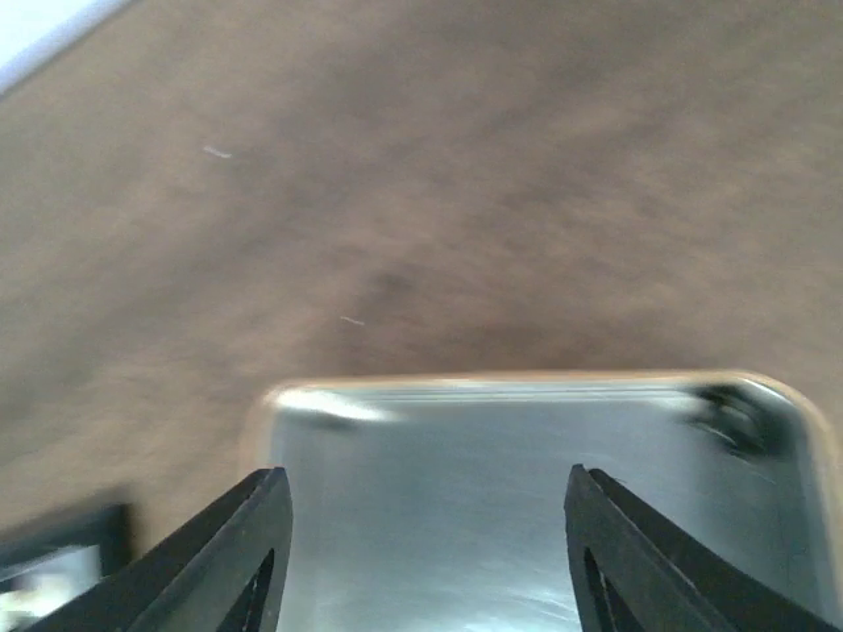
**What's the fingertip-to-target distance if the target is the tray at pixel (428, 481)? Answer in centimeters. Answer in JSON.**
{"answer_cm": 13.2}

